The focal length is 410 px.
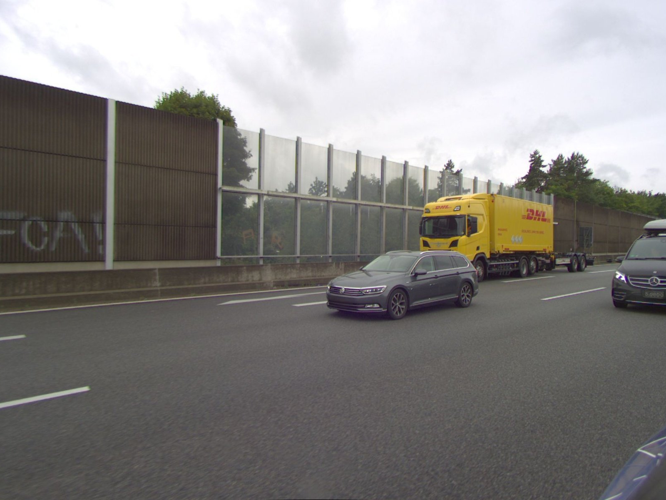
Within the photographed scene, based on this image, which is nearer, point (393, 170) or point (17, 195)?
point (17, 195)

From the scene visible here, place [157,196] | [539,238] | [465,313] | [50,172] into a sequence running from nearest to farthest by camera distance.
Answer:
[465,313] < [50,172] < [157,196] < [539,238]

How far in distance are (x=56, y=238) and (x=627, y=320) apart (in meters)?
15.1

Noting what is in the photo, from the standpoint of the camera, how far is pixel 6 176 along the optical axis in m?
11.6

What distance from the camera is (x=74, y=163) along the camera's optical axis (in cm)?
1280

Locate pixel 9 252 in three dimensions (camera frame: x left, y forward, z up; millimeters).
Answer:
(9437, 11740, -78)

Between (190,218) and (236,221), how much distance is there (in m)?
12.4

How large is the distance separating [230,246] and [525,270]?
19.1m

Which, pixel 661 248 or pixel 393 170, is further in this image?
pixel 393 170

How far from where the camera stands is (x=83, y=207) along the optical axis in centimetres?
1300

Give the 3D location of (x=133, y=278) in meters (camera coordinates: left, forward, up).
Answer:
(6.20, 12.67, -0.86)

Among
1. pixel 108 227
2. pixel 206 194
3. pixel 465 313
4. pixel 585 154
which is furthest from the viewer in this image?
pixel 585 154

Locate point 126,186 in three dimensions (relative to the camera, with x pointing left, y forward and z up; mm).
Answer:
(7056, 13844, 2076)

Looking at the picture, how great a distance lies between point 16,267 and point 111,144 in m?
4.65

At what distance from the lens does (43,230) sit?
12295 mm

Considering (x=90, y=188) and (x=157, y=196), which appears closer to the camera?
(x=90, y=188)

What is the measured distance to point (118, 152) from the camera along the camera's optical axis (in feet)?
44.7

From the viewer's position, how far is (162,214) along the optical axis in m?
14.7

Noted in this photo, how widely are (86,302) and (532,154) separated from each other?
79904 mm

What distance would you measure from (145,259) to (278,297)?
5406 millimetres

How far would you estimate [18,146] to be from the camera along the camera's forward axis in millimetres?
11815

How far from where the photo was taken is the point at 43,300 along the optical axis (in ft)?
36.1

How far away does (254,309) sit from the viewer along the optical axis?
33.6 ft
